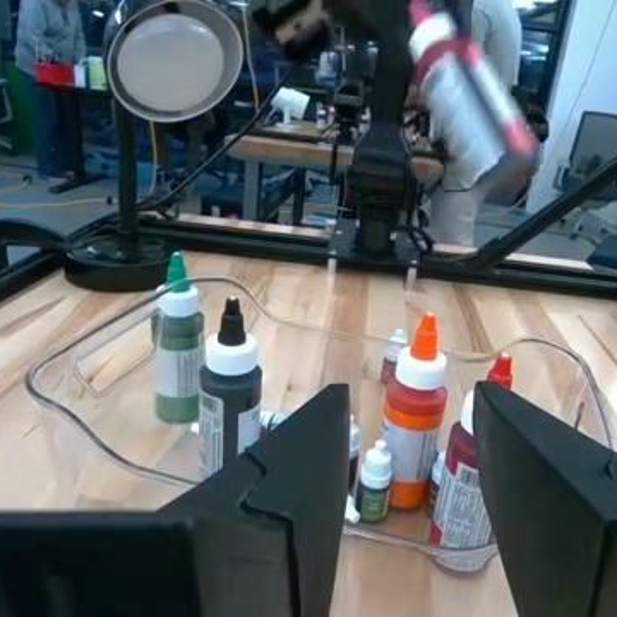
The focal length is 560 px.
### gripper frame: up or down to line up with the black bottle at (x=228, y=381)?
down

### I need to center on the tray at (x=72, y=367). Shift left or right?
left

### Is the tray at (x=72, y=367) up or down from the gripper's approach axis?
down

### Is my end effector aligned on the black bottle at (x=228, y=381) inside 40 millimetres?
no

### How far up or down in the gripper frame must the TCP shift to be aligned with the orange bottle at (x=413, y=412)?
102 millimetres down

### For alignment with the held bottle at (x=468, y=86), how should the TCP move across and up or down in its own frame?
40 millimetres right, 68 millimetres up

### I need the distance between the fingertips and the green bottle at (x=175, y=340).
roughly 292 millimetres

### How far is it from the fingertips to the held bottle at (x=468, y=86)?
roughly 213 millimetres

